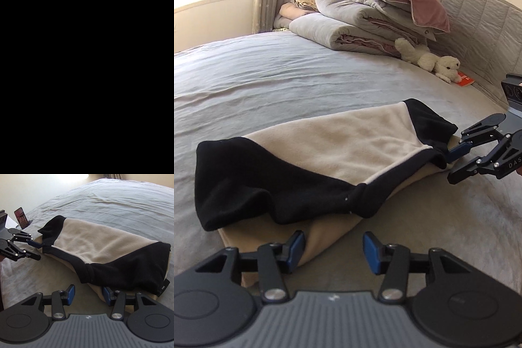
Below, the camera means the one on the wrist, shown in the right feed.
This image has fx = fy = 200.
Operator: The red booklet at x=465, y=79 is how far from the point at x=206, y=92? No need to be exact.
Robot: 104 centimetres
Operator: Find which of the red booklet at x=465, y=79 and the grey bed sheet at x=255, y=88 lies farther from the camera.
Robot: the red booklet
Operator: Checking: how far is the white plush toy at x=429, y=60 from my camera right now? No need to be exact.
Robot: 73 centimetres
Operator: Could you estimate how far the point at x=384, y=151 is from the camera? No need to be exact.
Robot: 24 centimetres
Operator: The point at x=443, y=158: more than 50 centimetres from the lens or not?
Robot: no
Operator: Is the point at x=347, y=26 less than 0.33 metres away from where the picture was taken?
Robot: no
